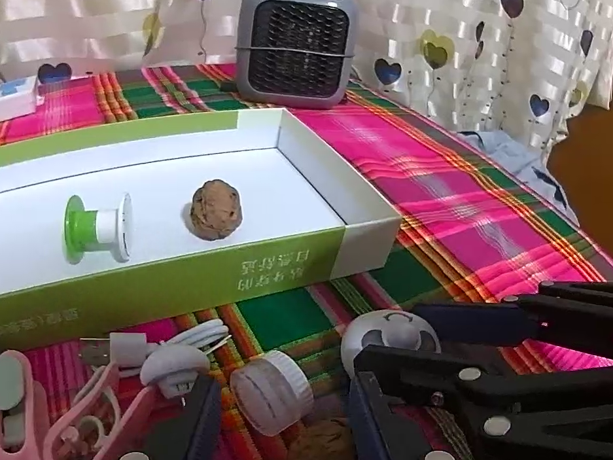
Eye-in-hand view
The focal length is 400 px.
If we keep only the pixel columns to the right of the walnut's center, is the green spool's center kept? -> no
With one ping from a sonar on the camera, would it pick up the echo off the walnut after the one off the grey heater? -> no
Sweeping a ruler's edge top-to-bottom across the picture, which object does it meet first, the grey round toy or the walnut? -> the walnut
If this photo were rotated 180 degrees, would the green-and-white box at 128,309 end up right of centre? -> yes
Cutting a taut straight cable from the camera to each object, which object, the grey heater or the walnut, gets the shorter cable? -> the walnut
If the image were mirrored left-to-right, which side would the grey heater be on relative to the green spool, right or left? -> left
